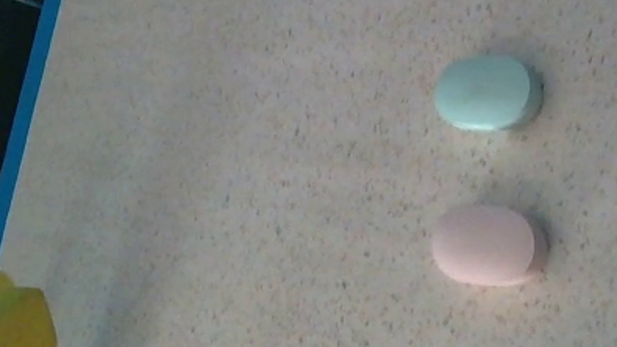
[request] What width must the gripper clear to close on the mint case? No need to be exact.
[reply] Looks like 4 cm.
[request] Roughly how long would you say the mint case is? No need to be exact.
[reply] Around 6 cm long.
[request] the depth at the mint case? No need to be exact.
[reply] Around 34 cm.
